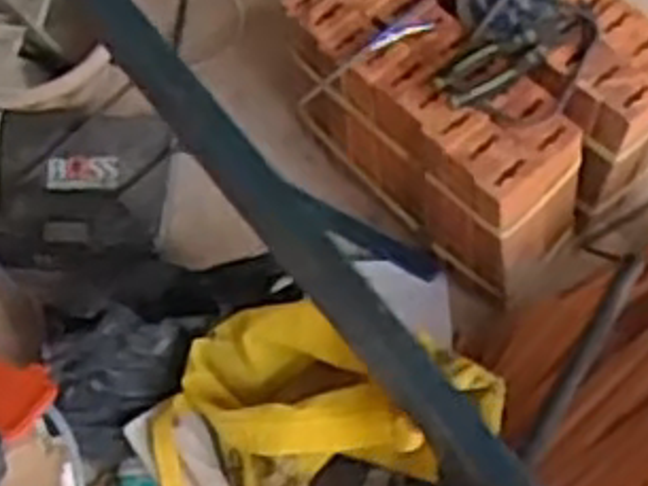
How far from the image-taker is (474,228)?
133.7cm

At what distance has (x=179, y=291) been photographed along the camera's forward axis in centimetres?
131.5

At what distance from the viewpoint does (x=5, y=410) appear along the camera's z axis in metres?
1.214

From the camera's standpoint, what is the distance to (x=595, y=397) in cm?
115.4

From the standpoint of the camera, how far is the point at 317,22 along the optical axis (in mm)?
1345

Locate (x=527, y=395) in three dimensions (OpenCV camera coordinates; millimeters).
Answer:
(193, 144, 1234)

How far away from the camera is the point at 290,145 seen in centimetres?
156.1

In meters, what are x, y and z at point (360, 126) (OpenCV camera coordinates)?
(0.039, -0.127, 1.363)

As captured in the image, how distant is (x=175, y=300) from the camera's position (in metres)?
1.311

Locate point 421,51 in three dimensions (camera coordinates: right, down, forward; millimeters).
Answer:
(102, -200, 1311)

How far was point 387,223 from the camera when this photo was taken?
1458 millimetres

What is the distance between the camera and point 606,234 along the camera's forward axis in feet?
4.827
